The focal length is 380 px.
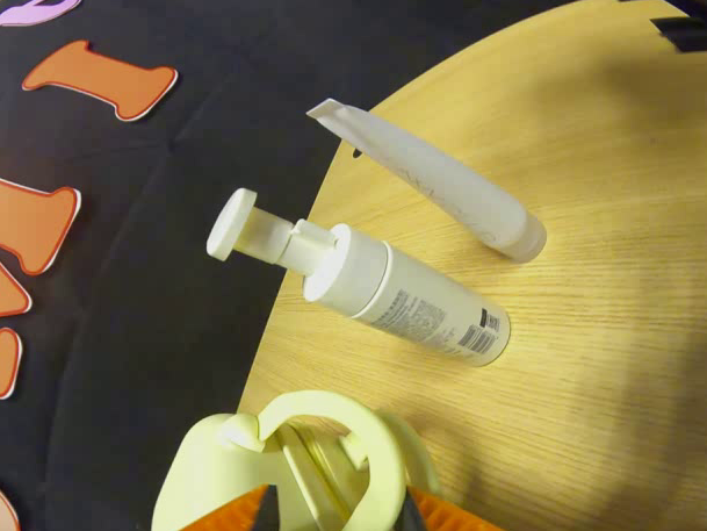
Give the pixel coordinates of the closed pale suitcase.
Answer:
(287, 488)

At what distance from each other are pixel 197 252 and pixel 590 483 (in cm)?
64.4

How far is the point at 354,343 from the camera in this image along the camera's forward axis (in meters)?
0.41

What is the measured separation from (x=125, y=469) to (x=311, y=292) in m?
0.63

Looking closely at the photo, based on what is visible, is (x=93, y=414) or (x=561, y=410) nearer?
(x=561, y=410)

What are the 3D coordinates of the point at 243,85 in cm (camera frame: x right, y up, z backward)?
(-21.2, 43.1, -66.0)

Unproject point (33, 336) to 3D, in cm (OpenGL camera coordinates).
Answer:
(-51.0, -9.7, -42.1)

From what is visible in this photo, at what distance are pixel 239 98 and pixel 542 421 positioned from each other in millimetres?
760

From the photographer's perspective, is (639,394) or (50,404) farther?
(50,404)

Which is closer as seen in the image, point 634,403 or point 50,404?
point 634,403

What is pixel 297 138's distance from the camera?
73.8 centimetres

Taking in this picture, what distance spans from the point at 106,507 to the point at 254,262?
0.62 meters

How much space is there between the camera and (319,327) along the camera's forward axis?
49.7cm

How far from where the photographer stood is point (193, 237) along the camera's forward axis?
61.0 centimetres

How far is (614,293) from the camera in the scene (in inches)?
7.57

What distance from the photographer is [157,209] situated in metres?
0.57

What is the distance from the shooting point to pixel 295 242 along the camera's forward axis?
17.0 cm

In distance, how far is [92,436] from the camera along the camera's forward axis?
45.7 cm
